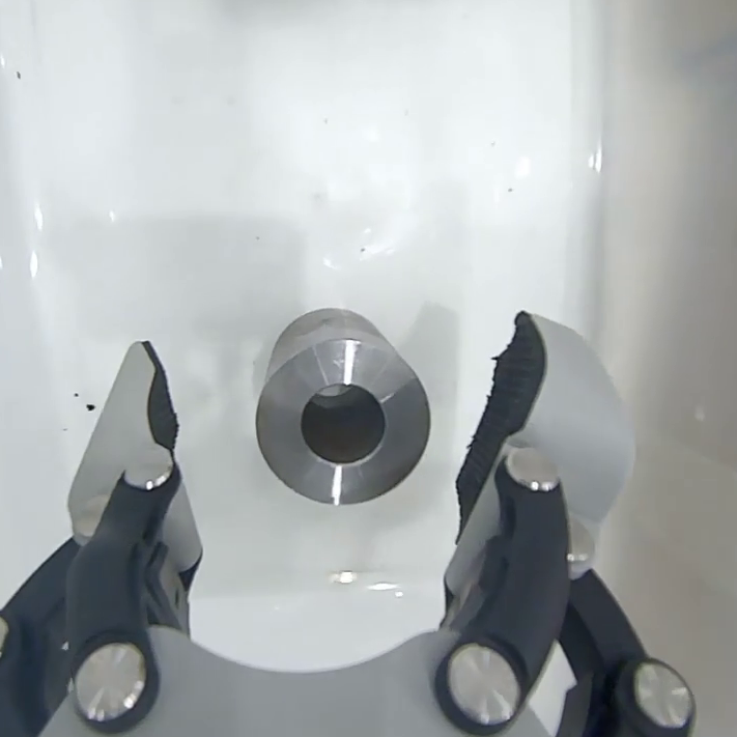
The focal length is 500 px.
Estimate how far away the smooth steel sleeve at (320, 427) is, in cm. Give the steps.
Real size ≈ 3.8 cm
Opposite edges: (274, 473), (396, 352)
Size in pixels = √((396 − 274)² + (473 − 352)²) = 172 px
Distance = focal length × real size ÷ size in pixels = 500 × 3.8 ÷ 172 = 11.0 cm
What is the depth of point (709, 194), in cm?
10.9
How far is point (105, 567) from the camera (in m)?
0.07
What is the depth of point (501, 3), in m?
0.13
